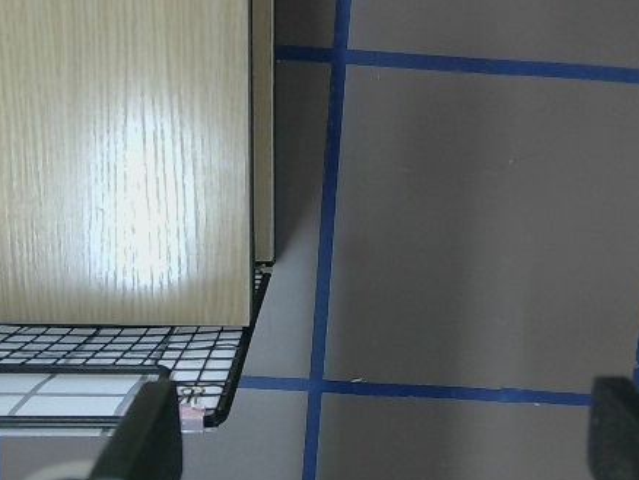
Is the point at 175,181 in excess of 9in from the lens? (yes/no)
Yes
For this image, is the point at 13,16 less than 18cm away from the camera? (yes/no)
No
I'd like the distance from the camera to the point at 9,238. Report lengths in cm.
39.5cm
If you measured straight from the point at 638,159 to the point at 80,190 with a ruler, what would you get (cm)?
37.1cm
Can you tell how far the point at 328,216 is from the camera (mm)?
474mm
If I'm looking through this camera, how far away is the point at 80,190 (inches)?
15.4in
